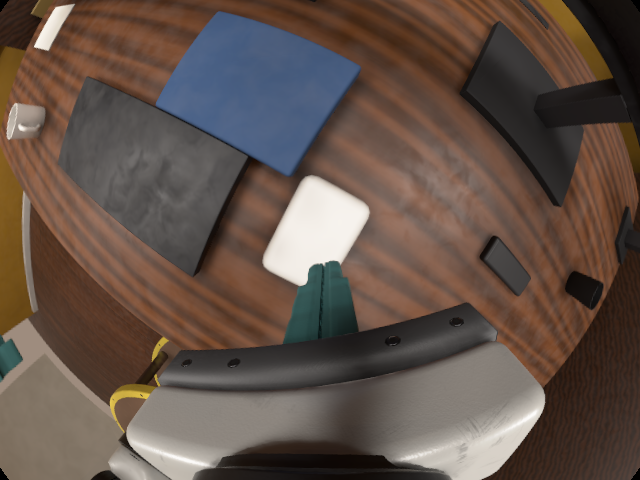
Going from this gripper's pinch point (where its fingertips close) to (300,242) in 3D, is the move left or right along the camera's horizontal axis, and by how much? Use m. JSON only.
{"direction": "left", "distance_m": 0.028}

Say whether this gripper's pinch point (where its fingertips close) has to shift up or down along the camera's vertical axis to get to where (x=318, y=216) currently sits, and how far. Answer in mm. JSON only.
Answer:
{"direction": "up", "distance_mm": 54}

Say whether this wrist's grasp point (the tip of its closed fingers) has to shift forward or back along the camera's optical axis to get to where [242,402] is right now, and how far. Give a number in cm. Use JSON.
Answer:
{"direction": "back", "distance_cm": 13.5}

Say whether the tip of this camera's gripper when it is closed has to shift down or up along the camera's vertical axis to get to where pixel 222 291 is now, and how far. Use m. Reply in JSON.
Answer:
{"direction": "down", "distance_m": 0.046}

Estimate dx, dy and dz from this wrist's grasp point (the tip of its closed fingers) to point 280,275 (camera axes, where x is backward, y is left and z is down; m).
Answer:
(-0.100, 0.054, 0.015)

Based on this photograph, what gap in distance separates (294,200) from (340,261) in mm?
89

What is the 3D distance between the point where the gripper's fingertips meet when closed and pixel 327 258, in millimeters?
90

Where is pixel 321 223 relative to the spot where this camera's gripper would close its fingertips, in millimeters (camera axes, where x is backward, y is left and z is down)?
(-79, 4, -47)

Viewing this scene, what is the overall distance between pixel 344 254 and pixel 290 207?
8.3 cm

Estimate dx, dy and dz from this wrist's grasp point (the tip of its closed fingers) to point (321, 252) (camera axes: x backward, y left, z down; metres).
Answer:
(-0.088, 0.004, -0.014)

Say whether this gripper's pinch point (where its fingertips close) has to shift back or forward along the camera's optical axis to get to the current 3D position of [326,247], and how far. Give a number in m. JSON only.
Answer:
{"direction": "forward", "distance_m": 0.087}

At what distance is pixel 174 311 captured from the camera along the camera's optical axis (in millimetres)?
331

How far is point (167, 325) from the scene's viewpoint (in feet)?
1.11

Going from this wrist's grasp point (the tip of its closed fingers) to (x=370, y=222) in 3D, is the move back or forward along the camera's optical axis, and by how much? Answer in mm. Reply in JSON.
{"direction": "forward", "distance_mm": 109}

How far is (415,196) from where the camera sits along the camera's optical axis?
284mm

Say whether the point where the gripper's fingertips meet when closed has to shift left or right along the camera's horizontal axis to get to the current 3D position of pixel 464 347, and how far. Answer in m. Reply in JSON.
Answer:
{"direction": "right", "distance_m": 0.033}

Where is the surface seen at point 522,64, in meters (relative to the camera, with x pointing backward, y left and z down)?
(-0.203, -0.327, -0.283)

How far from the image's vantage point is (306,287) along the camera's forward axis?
5.53 inches

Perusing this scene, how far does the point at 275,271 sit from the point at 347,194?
0.12m

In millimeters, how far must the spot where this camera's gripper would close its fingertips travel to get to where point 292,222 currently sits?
100
